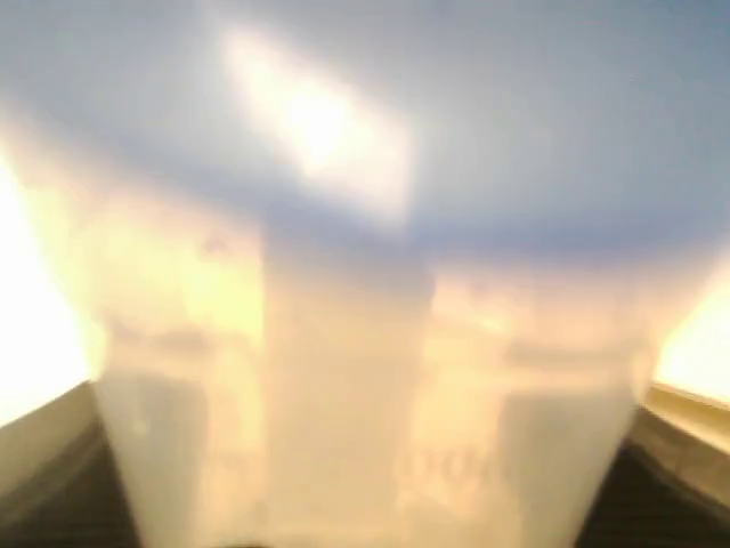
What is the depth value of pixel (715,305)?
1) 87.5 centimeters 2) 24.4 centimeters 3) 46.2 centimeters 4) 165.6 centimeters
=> 2)
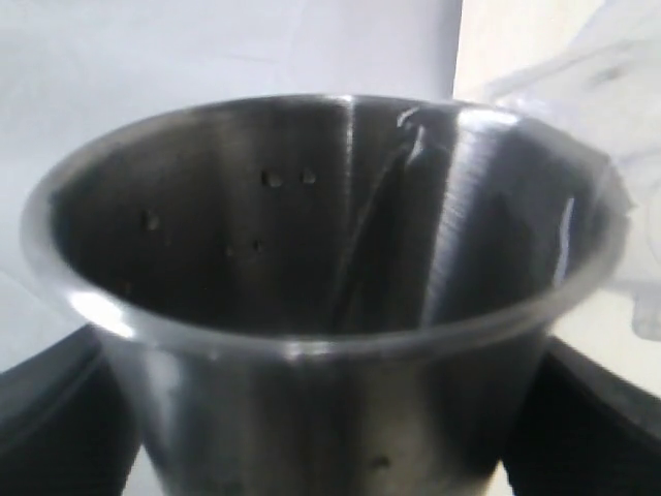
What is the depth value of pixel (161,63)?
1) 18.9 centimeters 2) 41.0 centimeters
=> 2)
